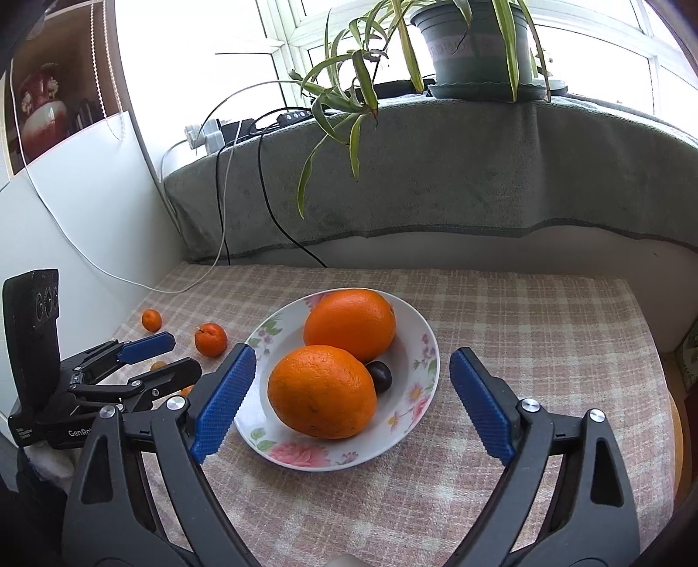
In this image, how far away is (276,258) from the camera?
0.447 meters

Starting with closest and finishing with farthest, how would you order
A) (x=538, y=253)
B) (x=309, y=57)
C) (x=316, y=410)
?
(x=316, y=410) → (x=538, y=253) → (x=309, y=57)

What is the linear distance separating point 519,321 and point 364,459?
0.626 ft

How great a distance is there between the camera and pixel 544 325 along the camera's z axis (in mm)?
208

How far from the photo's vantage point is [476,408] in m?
0.080

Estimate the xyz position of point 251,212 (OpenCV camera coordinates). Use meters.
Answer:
(-0.161, -0.103, 0.407)

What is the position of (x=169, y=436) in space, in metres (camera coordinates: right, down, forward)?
(-0.049, 0.044, 0.051)

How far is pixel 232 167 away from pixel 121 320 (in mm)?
384

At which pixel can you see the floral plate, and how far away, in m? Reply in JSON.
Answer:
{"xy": [417, 349], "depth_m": 0.206}

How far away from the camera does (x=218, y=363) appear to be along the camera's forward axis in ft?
0.898

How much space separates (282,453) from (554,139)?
37.6 centimetres

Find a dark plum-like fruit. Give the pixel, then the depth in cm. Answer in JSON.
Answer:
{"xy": [381, 376], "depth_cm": 19.3}

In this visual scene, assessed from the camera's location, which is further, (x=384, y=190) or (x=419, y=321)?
(x=384, y=190)

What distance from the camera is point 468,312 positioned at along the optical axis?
0.252 meters

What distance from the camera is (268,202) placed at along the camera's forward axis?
1.156 feet

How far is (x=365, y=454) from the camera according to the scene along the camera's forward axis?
140mm

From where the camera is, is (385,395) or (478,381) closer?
(478,381)

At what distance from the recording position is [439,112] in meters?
0.233

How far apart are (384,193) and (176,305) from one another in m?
0.391
